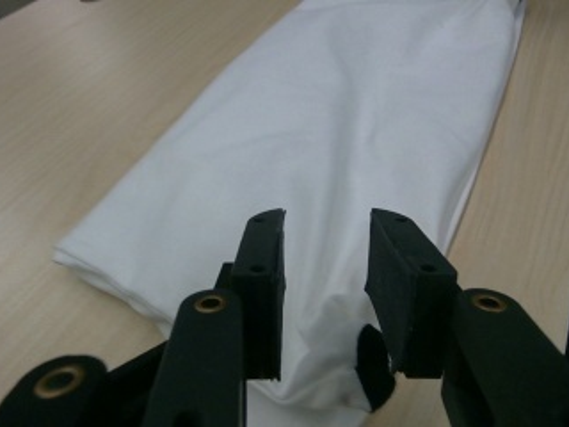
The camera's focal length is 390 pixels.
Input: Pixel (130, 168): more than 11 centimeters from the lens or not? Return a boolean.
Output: true
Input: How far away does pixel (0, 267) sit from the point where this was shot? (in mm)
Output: around 209 millimeters
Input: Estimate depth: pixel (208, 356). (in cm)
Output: around 5.8 centimeters
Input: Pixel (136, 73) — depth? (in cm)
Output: around 32.3 centimeters
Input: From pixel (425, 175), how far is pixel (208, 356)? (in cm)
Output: around 15.9 centimeters
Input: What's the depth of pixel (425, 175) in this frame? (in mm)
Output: around 189 millimeters
